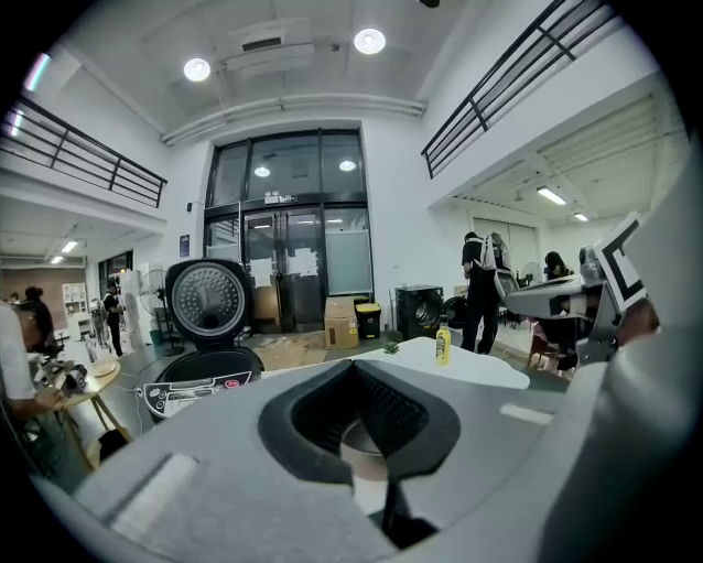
distance to the spot at pixel <305, 237> minus distance to the spot at pixel <398, 298> (metres):
0.49
the spot at pixel <236, 230> ↔ the spot at pixel <300, 245> distance (metres):
1.40
the spot at pixel <236, 230> camera distance (metres):
2.88
estimated depth of the spot at pixel <468, 223> (metres):
3.13
the spot at pixel <265, 152> camera depth (metres):
2.86
spatial distance the spot at pixel <468, 223> to the spot at pixel <265, 152> (metres):
4.77
the spot at pixel <300, 245> z-depth (metres):
3.04
true distance the spot at pixel <364, 331> to the spot at pixel <398, 298> (metres):
0.77
